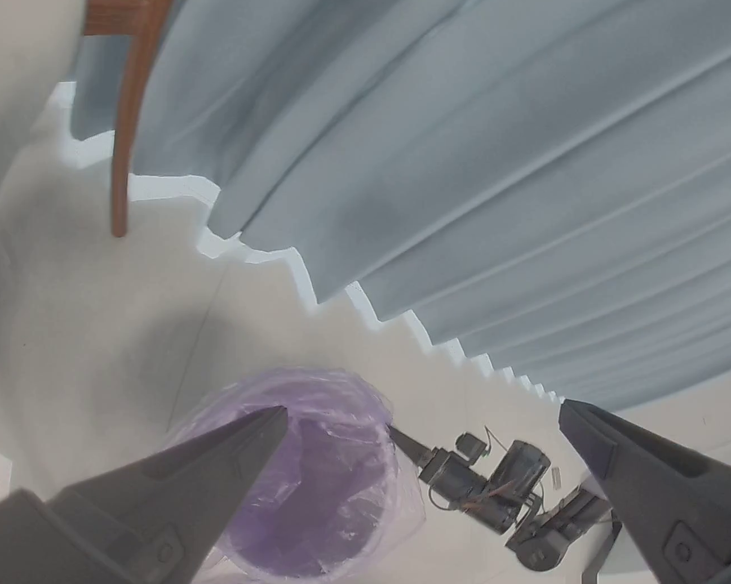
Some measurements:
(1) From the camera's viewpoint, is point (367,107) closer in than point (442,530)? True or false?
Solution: True.
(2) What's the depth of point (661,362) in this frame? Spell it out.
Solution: Ninety-eight centimetres.
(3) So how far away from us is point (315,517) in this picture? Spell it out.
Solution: Thirty centimetres.
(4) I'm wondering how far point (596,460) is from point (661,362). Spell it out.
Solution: One hundred sixty-nine centimetres.
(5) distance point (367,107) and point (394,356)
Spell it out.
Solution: Sixty-one centimetres.
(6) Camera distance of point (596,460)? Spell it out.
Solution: Six centimetres.
